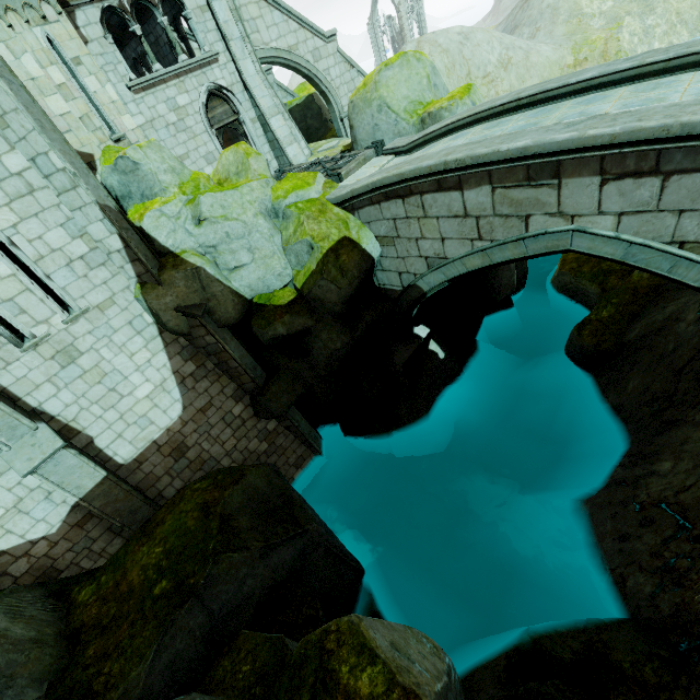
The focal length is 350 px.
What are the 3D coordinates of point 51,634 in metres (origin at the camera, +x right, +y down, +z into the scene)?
(-5.44, 5.20, 6.39)

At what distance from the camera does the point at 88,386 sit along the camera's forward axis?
8.04m

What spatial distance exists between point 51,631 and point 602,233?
11.8m

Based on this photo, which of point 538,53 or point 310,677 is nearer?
point 310,677

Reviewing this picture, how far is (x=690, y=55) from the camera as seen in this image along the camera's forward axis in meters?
5.69

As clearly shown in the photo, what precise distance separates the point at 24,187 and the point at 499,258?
921 centimetres

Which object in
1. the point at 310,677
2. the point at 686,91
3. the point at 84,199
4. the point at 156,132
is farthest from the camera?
the point at 156,132

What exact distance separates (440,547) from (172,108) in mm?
16947

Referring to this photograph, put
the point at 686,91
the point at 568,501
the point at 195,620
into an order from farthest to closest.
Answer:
the point at 568,501, the point at 195,620, the point at 686,91

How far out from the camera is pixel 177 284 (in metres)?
8.54

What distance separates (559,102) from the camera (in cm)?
717

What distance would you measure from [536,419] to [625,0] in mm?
49789

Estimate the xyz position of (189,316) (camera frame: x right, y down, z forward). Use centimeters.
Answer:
(-405, -84, 884)

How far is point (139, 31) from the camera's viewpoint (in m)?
10.5

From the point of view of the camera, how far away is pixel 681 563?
6.31 metres

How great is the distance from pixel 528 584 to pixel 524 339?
10047 millimetres

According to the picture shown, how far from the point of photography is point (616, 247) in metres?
5.51

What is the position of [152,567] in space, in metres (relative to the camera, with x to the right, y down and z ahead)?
(-3.97, 4.36, 7.03)

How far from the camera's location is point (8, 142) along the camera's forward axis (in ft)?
20.8

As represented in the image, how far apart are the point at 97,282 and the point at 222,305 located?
2.72 metres

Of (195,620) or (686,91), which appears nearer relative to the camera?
(686,91)

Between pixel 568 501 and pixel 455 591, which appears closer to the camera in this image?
pixel 568 501

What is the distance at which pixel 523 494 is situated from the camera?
36.0 feet
